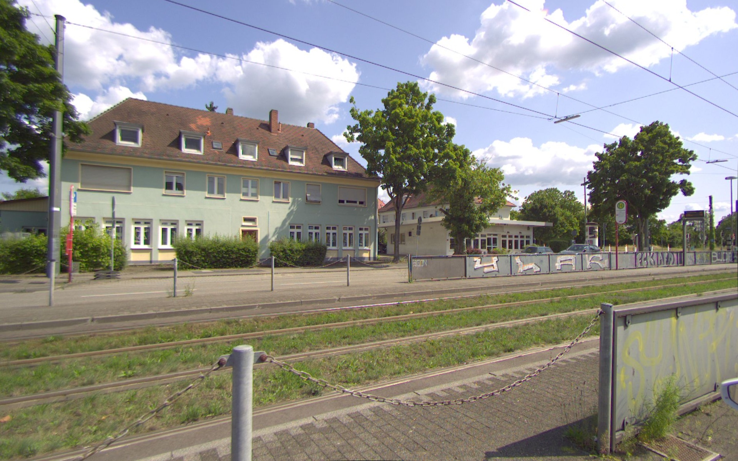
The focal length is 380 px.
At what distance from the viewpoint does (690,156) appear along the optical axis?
38.8 meters

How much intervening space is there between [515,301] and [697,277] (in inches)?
475

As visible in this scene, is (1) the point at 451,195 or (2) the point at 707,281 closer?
(2) the point at 707,281

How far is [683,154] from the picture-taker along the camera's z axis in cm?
3850

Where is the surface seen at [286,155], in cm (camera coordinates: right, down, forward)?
(-635, -556, 2801)

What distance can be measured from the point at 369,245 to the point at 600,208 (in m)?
29.8

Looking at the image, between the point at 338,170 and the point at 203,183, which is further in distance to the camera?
the point at 338,170

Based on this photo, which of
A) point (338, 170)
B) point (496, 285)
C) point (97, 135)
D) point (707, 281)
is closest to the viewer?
point (496, 285)

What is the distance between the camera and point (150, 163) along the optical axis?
22.7 meters

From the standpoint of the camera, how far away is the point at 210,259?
68.7 feet

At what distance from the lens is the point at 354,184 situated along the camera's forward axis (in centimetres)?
2965

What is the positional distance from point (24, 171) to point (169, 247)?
26.4ft

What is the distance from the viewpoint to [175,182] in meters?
27.1

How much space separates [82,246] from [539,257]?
840 inches

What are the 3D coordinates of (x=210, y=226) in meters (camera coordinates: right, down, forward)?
(-10.37, -0.40, 24.40)

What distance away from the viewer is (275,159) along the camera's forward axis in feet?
90.5

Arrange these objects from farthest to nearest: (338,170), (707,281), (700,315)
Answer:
1. (338,170)
2. (707,281)
3. (700,315)

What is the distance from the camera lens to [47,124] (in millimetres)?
16764

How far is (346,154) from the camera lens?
31.9 meters

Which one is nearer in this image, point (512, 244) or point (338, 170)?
point (338, 170)

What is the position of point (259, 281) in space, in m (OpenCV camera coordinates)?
(-4.45, 1.84, 14.95)

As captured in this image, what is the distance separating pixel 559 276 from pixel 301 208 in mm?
18097

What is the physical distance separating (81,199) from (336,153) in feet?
54.4
